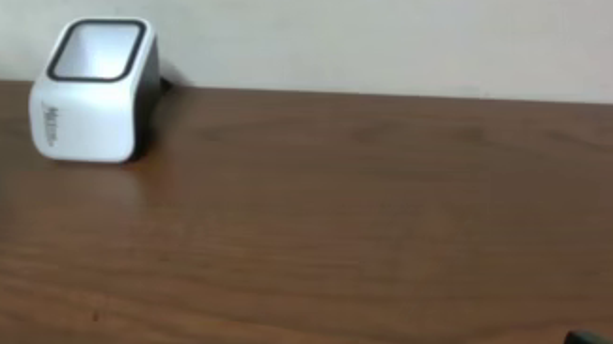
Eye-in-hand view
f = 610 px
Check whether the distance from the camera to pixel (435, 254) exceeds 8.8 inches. Yep
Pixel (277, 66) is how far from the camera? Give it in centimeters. Approximately 60.8 centimeters.
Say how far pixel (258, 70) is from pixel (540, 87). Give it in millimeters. That's roughly 267 millimeters.
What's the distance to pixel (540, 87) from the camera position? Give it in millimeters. The depth is 601 millimeters.
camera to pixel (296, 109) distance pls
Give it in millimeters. Depth: 582 millimeters.
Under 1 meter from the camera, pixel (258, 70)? Yep
